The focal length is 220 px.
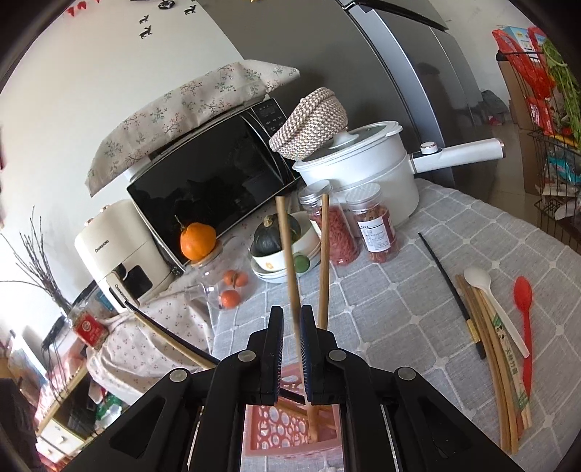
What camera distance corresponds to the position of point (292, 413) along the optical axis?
0.154 meters

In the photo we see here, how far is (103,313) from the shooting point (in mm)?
509

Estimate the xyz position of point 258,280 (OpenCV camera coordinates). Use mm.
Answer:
(-76, 58, 504)

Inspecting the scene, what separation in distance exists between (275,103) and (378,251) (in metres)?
0.476

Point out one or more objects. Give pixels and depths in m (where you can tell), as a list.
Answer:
- white spoon (490, 294)
- red spoon (525, 312)
- black chopstick (447, 283): 0.246 m

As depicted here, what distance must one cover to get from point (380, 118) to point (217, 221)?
514 mm

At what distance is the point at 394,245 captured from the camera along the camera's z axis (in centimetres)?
33.4

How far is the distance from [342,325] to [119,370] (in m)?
0.632

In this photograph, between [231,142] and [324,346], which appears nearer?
[324,346]

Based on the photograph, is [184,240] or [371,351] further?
[184,240]

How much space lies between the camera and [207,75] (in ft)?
1.282

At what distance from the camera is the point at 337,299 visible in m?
0.339

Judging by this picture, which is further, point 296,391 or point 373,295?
point 373,295

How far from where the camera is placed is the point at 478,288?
8.02 inches

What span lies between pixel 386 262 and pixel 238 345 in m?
0.289

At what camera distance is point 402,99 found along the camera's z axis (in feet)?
1.318

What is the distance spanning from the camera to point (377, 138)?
0.985 ft

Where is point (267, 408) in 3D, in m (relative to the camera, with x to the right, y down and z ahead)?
(-0.021, 0.131, 0.158)
